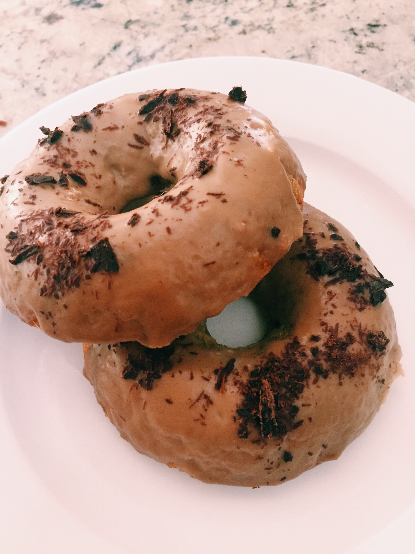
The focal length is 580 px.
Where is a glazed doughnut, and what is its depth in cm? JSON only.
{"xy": [268, 375], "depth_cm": 15.4}
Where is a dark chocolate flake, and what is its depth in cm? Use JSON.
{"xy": [104, 257], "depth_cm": 13.8}
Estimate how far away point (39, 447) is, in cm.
17.9
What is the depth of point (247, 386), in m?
0.15
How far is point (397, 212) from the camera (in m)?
0.21
